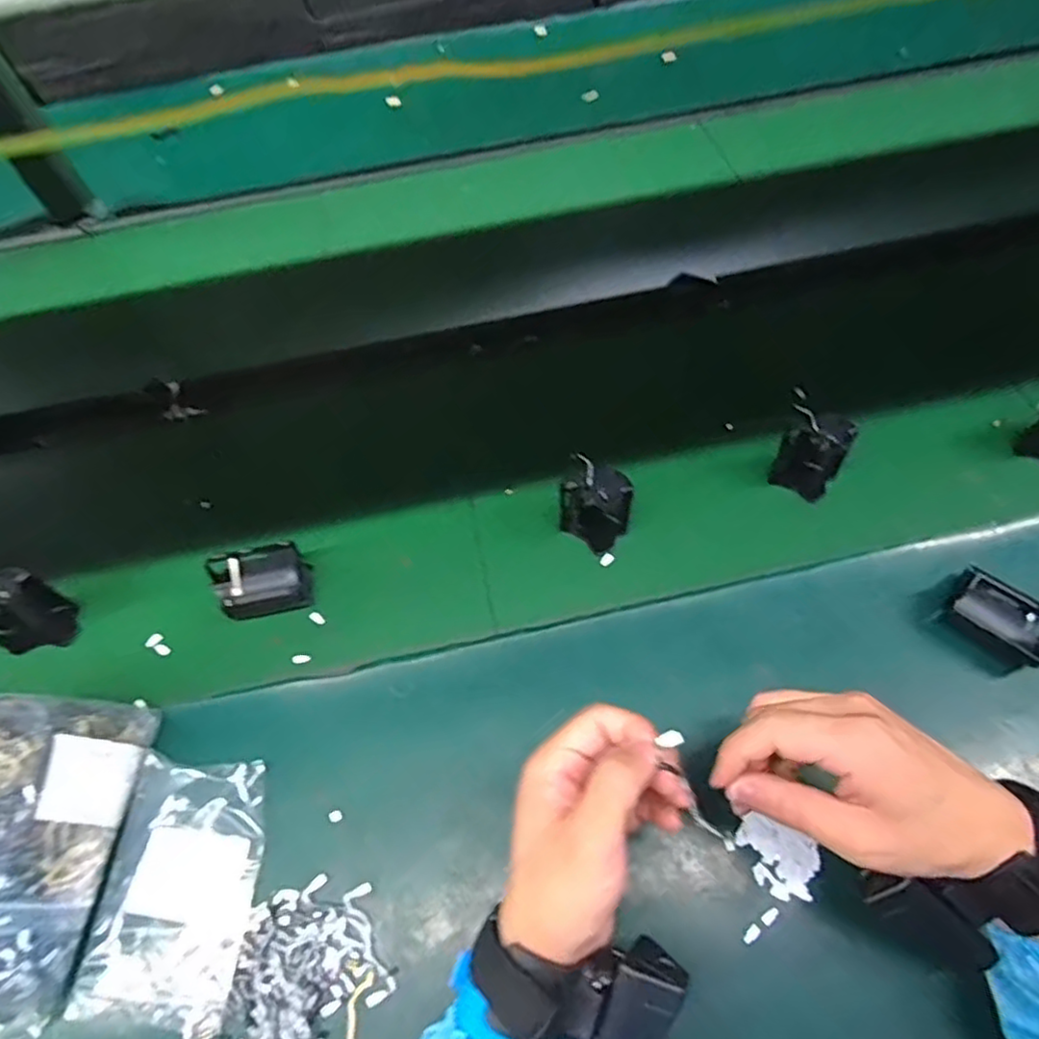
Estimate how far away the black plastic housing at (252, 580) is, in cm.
52.0
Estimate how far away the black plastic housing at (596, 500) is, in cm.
52.4
